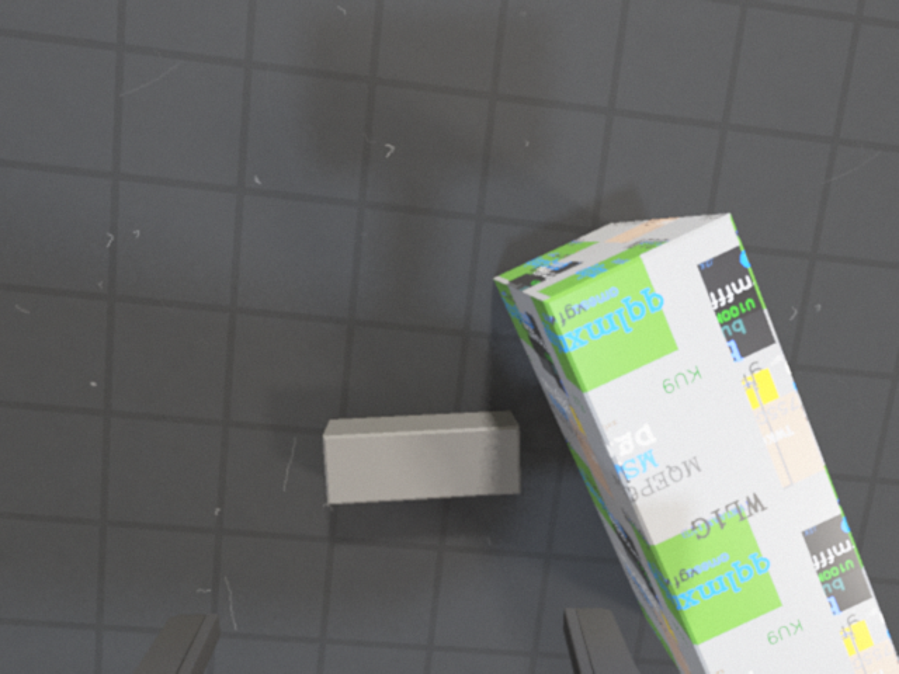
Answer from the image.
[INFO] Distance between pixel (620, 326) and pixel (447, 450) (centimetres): 8.1
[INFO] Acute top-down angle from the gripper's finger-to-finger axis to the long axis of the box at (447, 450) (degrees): 1
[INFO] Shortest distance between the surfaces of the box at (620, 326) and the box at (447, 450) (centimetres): 1.3
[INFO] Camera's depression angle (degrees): 81
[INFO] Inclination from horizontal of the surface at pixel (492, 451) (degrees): 0
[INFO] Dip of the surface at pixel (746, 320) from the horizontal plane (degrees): 0
